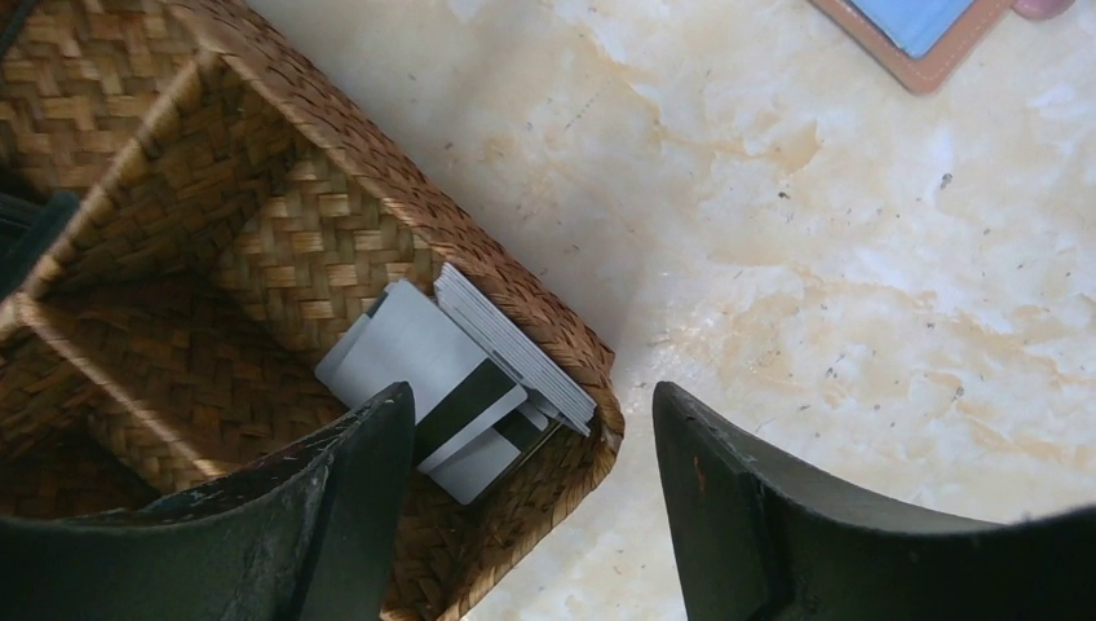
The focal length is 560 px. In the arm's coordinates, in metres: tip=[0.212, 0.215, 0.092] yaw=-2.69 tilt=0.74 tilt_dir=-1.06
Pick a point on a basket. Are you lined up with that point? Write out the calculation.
Basket: at (260, 212)
Going straight down, the gripper lands at: (533, 391)
Offset right in the picture ≈ -0.114 m
Offset up in the picture ≈ 0.051 m
Picture right, in the arm's axes = (cos(yaw), sin(yaw)) = (cos(-2.69), sin(-2.69)) = (-0.900, -0.436)
Picture up, in the arm's axes = (-sin(yaw), cos(yaw)) = (0.436, -0.900)
Move = offset right × picture right + offset up × picture up = -0.114 × (-0.900, -0.436) + 0.051 × (0.436, -0.900) = (0.125, 0.004) m
Goal = tip + move = (0.212, 0.215) + (0.125, 0.004) = (0.337, 0.219) m
Length of the move = √(0.125² + 0.004²) = 0.125 m
Lined up (within 0.02 m)? 0.125 ≥ 0.02, so no
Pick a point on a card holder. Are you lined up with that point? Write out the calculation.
Card holder: at (923, 74)
Going straight down, the gripper lands at: (533, 391)
Offset right in the picture ≈ 0.136 m
Offset up in the picture ≈ 0.101 m
Picture right, in the arm's axes = (cos(yaw), sin(yaw)) = (cos(-2.69), sin(-2.69)) = (-0.900, -0.436)
Picture up, in the arm's axes = (-sin(yaw), cos(yaw)) = (0.436, -0.900)
Move = offset right × picture right + offset up × picture up = 0.136 × (-0.900, -0.436) + 0.101 × (0.436, -0.900) = (-0.078, -0.150) m
Goal = tip + move = (0.212, 0.215) + (-0.078, -0.150) = (0.134, 0.065) m
Length of the move = √((-0.078)² + (-0.150)²) = 0.169 m
Lined up (within 0.02 m)? 0.169 ≥ 0.02, so no
